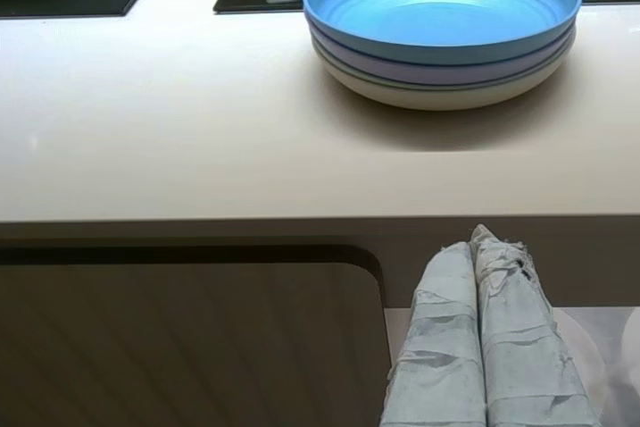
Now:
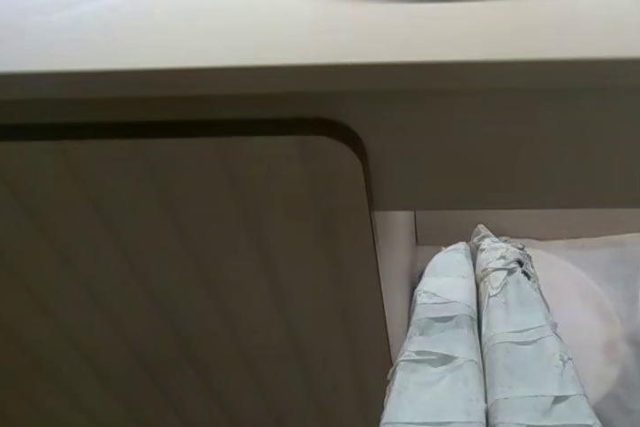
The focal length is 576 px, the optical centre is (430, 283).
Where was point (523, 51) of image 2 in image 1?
[507, 204]
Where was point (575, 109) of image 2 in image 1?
[549, 246]
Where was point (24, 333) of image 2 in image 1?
[82, 395]
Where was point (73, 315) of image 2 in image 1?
[126, 383]
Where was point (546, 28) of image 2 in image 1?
[526, 179]
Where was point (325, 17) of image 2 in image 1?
[348, 164]
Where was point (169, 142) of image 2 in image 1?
[221, 265]
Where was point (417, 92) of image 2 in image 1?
[422, 234]
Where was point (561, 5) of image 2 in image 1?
[539, 154]
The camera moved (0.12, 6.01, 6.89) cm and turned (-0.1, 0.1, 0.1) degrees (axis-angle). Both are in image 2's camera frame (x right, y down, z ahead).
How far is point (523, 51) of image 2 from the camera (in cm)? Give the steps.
Same point in image 1: (507, 204)
Lens distortion: small
Without the rotation = (507, 204) rotated by (0.1, -0.1, -0.1) degrees = (506, 203)
Shift in y = 203 − 51 = 152 px
Pixels from centre = 203 − 283 = -80 px
Depth = (focal length × move down − pixels from centre × move ahead) / shift = (576 × 6.01 − (-80) × 6.89) / 152 = (3461.76 − (-551.2)) / 152 = 4012.96 / 152 = 26.4 cm
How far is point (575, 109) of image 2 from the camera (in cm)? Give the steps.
Same point in image 1: (549, 246)
Lens distortion: small
Without the rotation = (549, 246) rotated by (0.1, -0.1, -0.1) degrees = (548, 245)
Shift in y = 245 − 109 = 136 px
Pixels from centre = 245 − 283 = -38 px
Depth = (focal length × move down − pixels from centre × move ahead) / shift = (576 × 6.01 − (-38) × 6.89) / 136 = (3461.76 − (-261.82)) / 136 = 3723.58 / 136 = 27.4 cm
